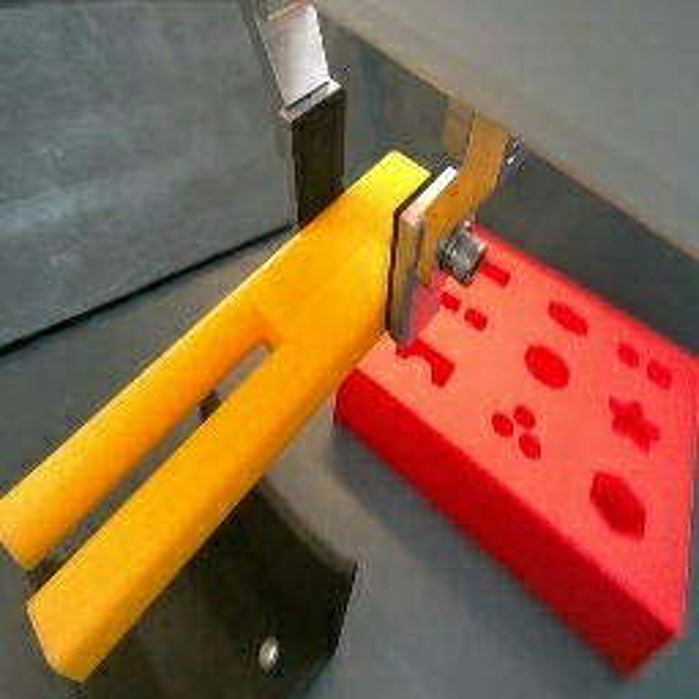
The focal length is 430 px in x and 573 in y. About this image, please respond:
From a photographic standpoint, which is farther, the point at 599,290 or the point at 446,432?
the point at 599,290

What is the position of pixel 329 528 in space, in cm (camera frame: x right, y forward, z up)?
(-0.8, 28.5, -9.0)

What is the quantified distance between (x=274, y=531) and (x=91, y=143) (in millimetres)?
319

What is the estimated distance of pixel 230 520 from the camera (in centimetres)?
26.8

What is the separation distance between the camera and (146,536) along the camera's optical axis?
0.322ft

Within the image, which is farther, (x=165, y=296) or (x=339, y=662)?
(x=165, y=296)

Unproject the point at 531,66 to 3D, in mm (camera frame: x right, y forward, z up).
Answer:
(28, 61, 31)

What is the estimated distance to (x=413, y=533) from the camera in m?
0.291

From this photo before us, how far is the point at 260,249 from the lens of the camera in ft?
1.518

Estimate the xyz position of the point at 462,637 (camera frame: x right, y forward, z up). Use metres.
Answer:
(0.073, 0.256, -0.131)

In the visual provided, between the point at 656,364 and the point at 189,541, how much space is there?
1.324ft

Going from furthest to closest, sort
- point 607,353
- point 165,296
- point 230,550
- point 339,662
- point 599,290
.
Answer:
point 599,290 → point 165,296 → point 607,353 → point 230,550 → point 339,662

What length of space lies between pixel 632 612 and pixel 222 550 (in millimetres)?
237

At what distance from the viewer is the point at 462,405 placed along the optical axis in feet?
0.977

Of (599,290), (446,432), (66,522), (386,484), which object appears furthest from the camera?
(599,290)

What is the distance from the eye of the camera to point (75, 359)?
1.106 feet

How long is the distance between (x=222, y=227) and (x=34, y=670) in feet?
1.034

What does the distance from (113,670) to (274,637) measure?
0.262 feet

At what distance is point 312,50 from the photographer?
4.88 inches

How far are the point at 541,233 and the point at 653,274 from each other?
117 millimetres

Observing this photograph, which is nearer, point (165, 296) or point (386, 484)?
point (386, 484)

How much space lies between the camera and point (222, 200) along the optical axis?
445 millimetres

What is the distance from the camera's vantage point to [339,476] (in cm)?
30.9
